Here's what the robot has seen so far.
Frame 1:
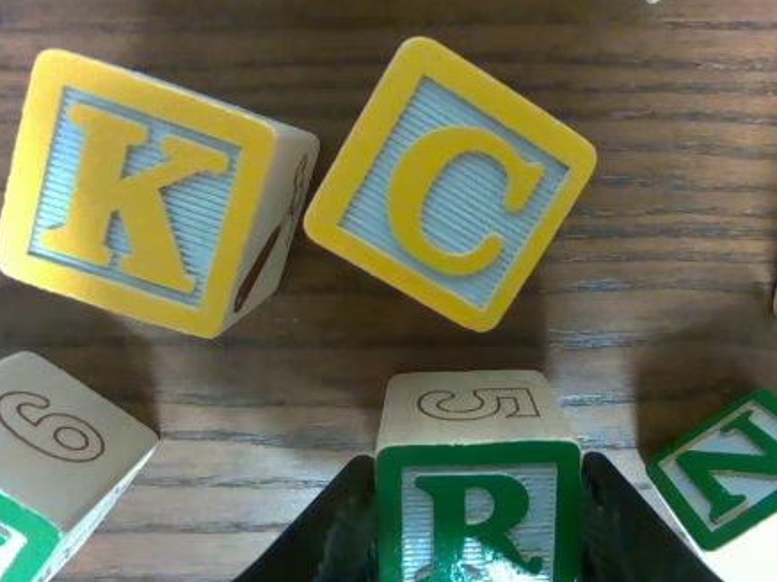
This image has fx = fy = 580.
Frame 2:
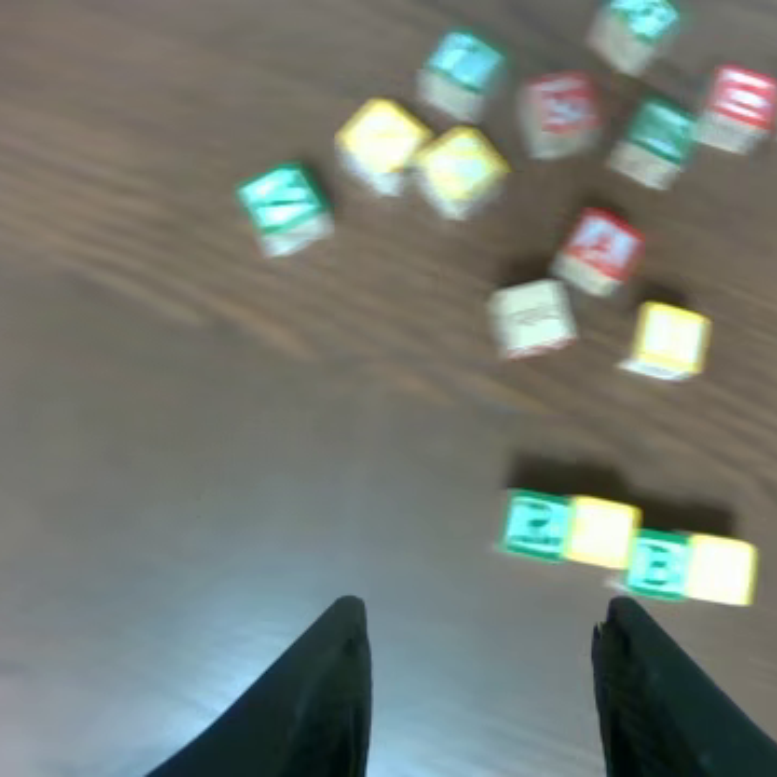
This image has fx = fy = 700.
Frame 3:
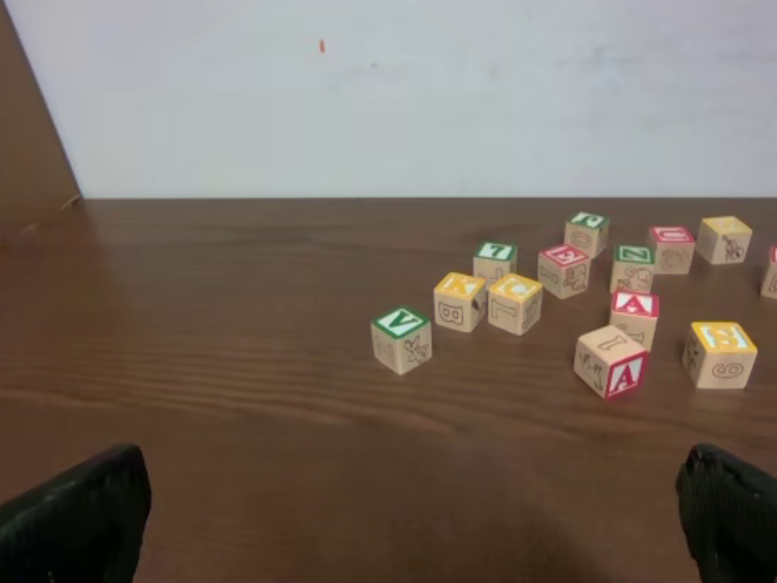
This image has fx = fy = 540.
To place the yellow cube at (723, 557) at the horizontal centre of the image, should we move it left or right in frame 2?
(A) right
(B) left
(B) left
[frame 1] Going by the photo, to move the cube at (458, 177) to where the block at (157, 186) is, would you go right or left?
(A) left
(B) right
(A) left
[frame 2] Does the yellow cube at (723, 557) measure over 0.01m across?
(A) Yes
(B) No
(A) Yes
